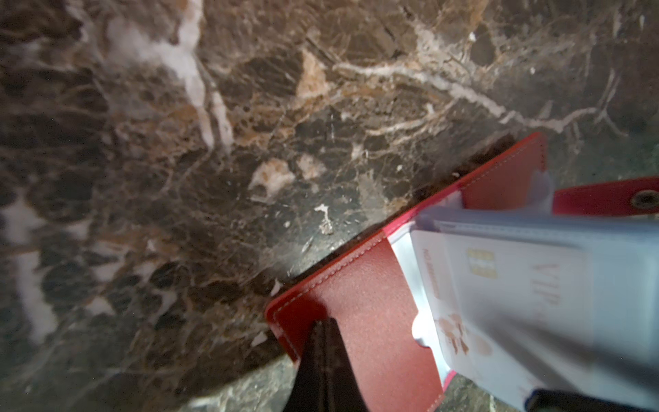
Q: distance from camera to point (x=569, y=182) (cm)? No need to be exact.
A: From the viewpoint of this photo, point (x=569, y=182) is 15 cm away.
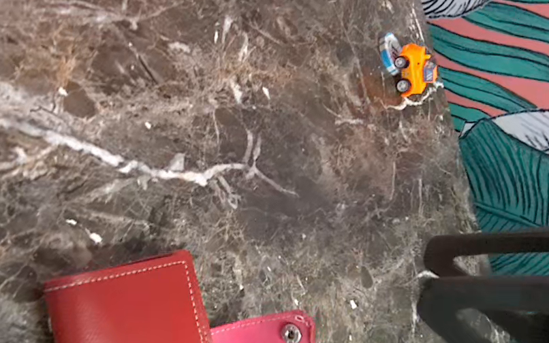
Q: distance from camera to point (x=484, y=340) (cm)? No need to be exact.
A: From the viewpoint of this photo, point (x=484, y=340) is 17 cm away.
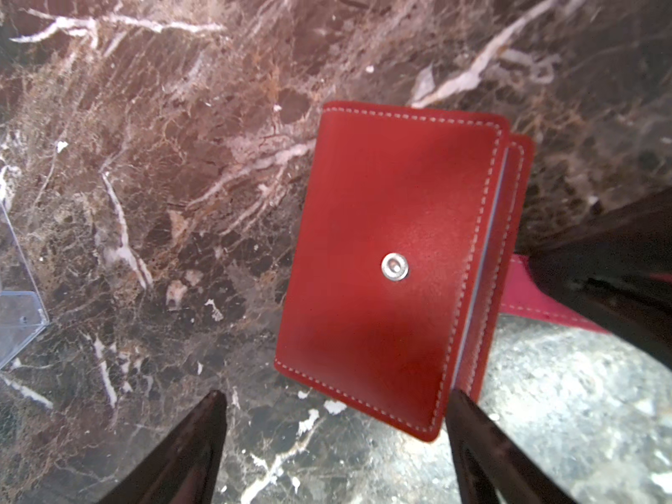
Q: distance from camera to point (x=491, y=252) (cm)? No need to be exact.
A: From the viewpoint of this photo, point (x=491, y=252) is 10 cm away.
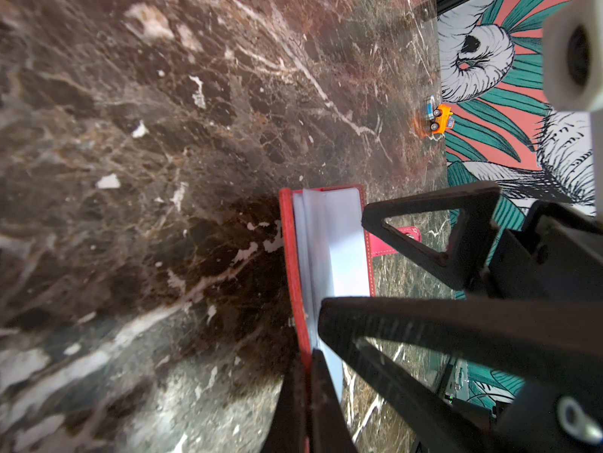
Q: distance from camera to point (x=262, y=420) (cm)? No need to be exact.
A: From the viewpoint of this photo, point (x=262, y=420) is 13 cm away.
